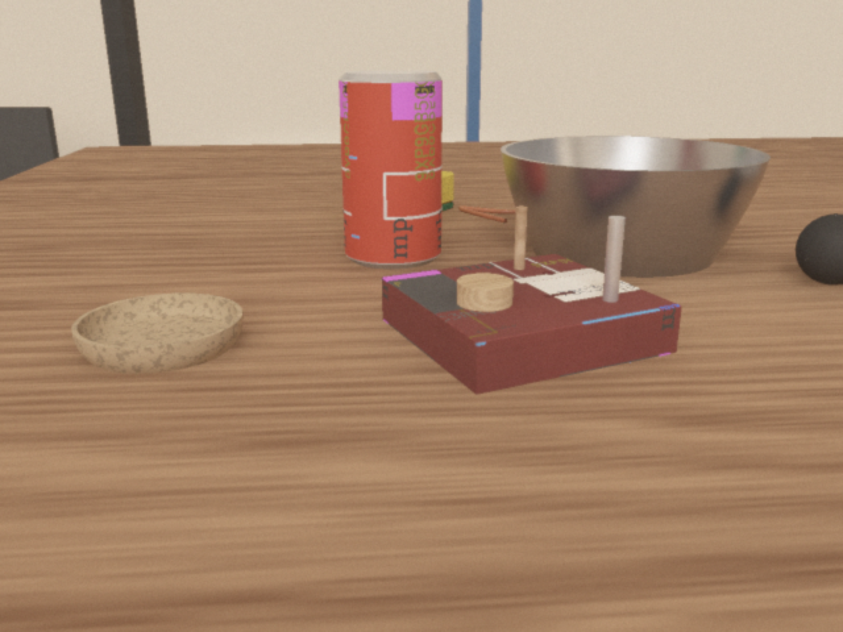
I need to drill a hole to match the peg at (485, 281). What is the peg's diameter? about 1.0 in
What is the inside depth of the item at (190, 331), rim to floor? about 0.4 in
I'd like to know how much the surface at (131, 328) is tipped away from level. about 1 degree
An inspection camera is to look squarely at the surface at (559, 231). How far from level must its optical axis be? about 22 degrees
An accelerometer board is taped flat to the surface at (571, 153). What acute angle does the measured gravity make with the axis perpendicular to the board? about 75 degrees
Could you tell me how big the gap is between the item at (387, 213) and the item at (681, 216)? about 1.6 in
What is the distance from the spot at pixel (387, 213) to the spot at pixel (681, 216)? about 7.0 in
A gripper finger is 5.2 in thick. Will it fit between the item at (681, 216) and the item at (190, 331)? yes
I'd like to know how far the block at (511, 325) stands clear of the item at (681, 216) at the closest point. about 1.4 in
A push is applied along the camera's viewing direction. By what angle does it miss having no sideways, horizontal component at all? about 70 degrees
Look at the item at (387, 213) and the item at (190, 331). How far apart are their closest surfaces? about 4.8 in
